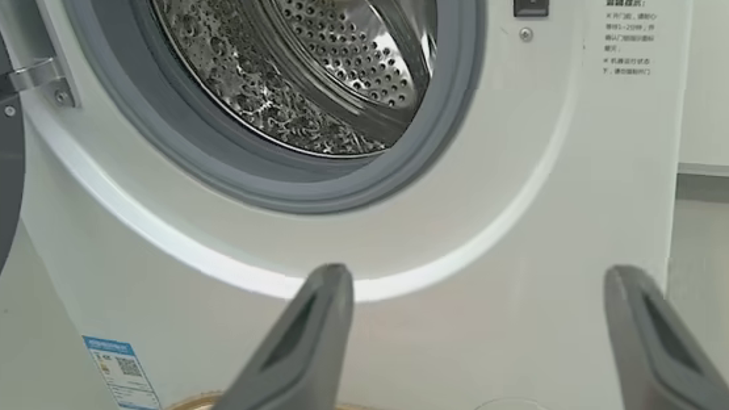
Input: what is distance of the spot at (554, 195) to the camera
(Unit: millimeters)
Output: Close to 434 millimeters.
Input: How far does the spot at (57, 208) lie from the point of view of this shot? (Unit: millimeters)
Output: Somewhere near 631 millimeters.
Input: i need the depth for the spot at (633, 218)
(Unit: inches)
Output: The depth is 16.5 inches.
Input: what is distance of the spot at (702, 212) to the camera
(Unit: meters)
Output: It's 1.035 meters away.
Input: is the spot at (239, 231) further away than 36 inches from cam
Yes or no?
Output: no
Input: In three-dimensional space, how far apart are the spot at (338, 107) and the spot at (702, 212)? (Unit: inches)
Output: That's roughly 24.9 inches.
